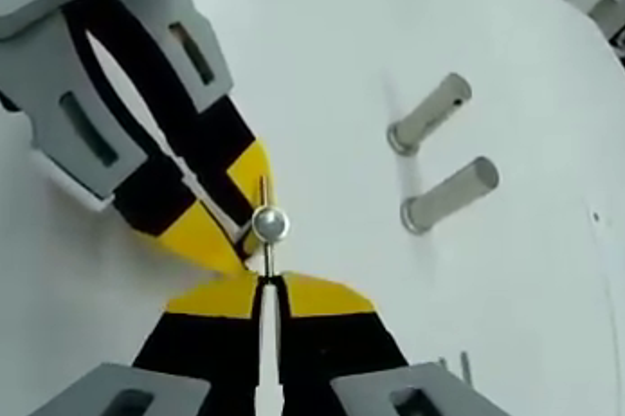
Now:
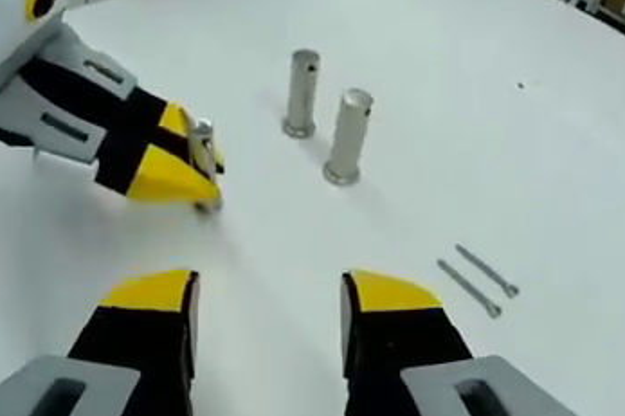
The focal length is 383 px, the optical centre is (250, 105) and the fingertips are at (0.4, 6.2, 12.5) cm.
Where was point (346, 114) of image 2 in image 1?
[466, 176]
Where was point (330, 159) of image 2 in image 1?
[417, 198]
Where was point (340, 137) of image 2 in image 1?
[443, 189]
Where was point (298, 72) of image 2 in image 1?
[440, 95]
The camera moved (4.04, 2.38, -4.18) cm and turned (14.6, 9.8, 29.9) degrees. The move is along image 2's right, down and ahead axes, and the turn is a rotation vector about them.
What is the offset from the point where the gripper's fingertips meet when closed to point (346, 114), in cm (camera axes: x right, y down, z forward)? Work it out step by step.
Match in image 1: (466, 176)
Lens distortion: too large to triangulate
Depth by eye ≈ 21.9 cm
Right of the camera = (x − centre x) × depth ÷ focal length = (346 − 250) × 21.9 ÷ 383 = 5.5 cm
Down from the camera = (y − centre y) × depth ÷ focal length = (114 − 105) × 21.9 ÷ 383 = 0.5 cm
Offset = (right, down, depth) − fingertips = (5.5, 0.5, 21.9) − (0.4, 6.2, 12.5) = (5.1, -5.7, 9.4) cm
If I closed now, would that point be between the fingertips? no
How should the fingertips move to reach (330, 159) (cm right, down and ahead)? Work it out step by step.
Match in image 1: (417, 198)
Lens distortion: too large to triangulate
Depth by eye ≈ 25.1 cm
Right of the camera = (x − centre x) × depth ÷ focal length = (330 − 250) × 25.1 ÷ 383 = 5.2 cm
Down from the camera = (y − centre y) × depth ÷ focal length = (159 − 105) × 25.1 ÷ 383 = 3.5 cm
Offset = (right, down, depth) − fingertips = (5.2, 3.5, 25.1) − (0.4, 6.2, 12.5) = (4.8, -2.7, 12.6) cm
If I closed now, would that point be between the fingertips? no
